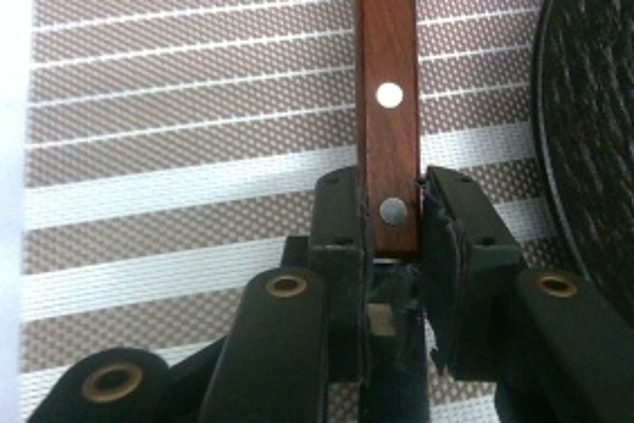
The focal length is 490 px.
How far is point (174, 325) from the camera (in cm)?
11.5
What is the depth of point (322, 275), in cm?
7.6
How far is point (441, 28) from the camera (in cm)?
14.9
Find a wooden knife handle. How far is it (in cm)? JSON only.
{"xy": [387, 77], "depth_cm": 9.6}
